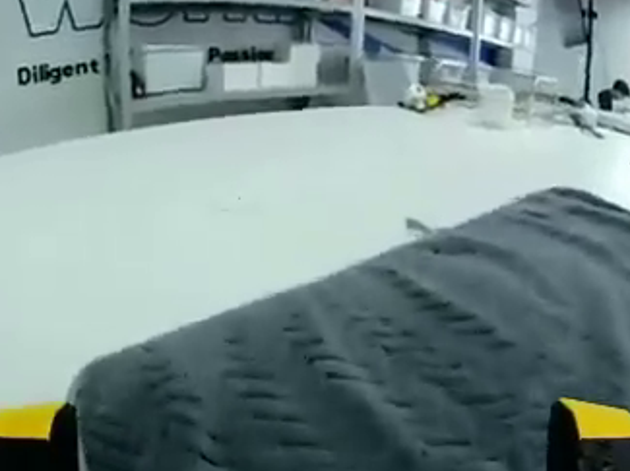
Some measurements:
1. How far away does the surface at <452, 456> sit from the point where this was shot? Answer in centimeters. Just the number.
16.9
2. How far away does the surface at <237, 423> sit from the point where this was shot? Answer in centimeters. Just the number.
18.7
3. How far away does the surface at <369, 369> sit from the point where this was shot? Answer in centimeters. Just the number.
22.8
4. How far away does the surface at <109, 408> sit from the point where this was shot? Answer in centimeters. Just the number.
18.6
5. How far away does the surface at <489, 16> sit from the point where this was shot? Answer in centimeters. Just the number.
339.5
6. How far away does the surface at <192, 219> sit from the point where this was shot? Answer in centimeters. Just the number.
42.8
